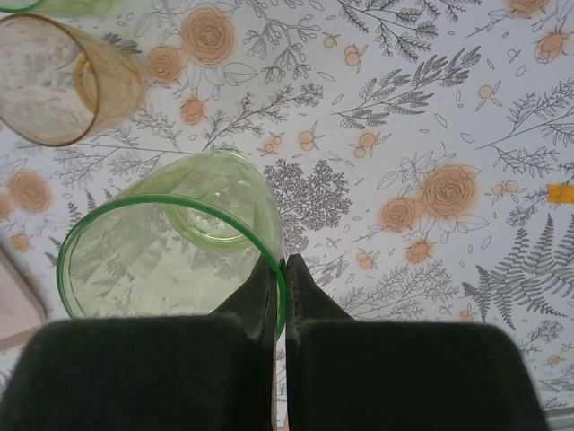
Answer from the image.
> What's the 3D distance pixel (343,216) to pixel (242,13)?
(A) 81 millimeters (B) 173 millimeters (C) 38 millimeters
B
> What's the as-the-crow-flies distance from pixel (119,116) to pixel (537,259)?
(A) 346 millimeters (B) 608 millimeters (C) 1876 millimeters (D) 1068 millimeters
A
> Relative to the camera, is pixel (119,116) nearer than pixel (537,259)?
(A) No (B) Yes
B
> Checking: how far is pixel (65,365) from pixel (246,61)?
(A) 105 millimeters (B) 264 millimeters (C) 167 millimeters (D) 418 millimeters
B
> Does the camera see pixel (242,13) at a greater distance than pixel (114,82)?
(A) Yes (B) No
A
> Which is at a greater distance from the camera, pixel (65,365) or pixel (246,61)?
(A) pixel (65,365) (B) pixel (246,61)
B
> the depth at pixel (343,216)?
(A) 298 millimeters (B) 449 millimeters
A
